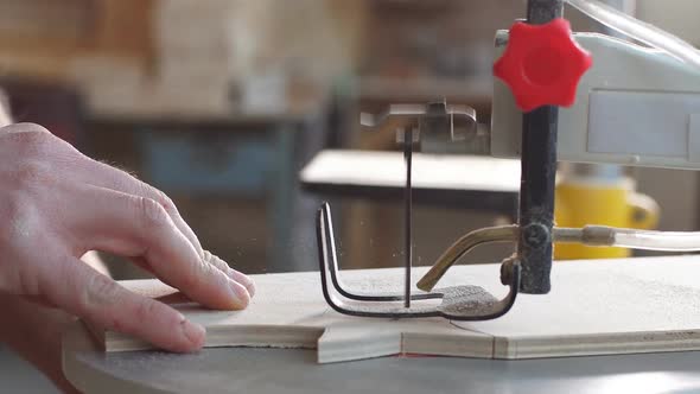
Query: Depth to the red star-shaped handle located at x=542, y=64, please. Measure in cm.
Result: about 58.9 cm
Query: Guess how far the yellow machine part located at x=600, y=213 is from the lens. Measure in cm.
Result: about 103.8 cm
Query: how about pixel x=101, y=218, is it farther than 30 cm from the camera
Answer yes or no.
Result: yes
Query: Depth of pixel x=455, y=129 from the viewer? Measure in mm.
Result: about 627 mm
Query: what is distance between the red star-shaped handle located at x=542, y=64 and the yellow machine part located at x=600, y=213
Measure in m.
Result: about 0.464 m
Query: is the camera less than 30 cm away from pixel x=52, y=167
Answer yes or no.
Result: no
